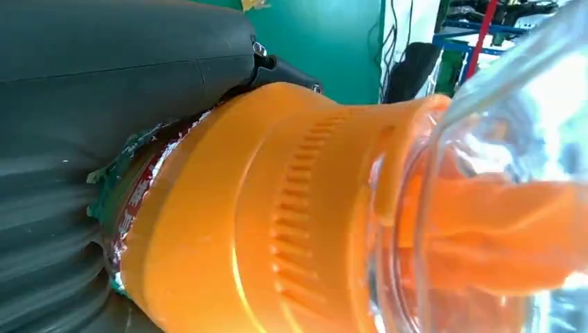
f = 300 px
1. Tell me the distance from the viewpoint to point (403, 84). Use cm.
93.7
